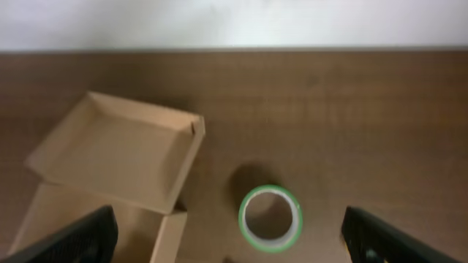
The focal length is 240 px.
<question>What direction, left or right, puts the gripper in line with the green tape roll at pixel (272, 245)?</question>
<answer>right</answer>
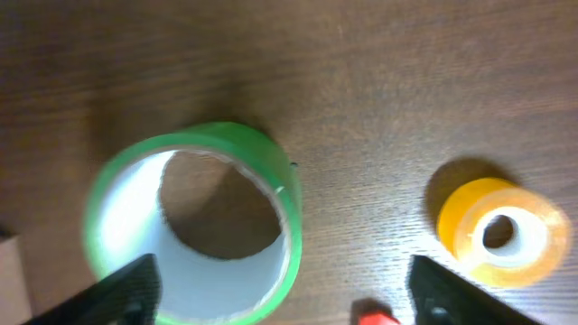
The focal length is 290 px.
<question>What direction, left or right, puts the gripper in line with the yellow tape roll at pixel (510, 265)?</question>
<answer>right</answer>
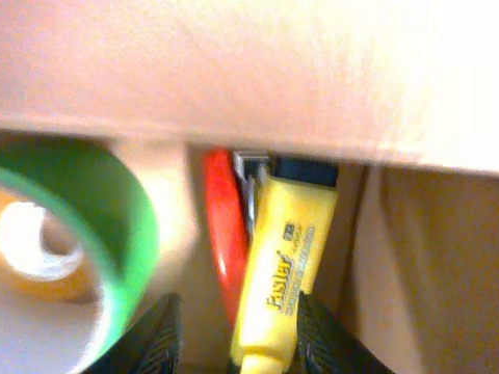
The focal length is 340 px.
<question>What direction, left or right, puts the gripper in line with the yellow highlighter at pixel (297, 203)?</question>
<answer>right</answer>
